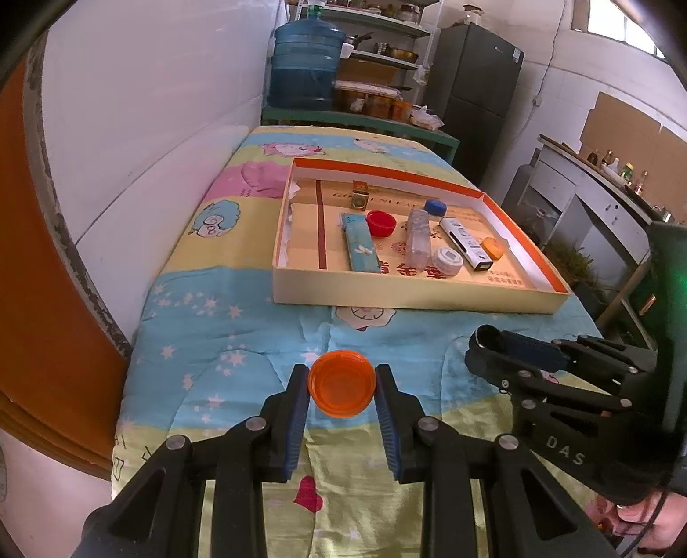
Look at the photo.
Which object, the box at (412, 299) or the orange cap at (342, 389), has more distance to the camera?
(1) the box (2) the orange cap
1
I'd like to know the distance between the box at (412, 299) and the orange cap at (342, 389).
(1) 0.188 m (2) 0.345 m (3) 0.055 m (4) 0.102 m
4
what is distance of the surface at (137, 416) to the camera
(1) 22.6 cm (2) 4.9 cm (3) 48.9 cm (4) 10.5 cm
4
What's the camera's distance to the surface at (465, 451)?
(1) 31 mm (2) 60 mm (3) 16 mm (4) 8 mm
2
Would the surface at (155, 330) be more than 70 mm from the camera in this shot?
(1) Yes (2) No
1
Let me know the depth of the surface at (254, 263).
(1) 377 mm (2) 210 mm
2
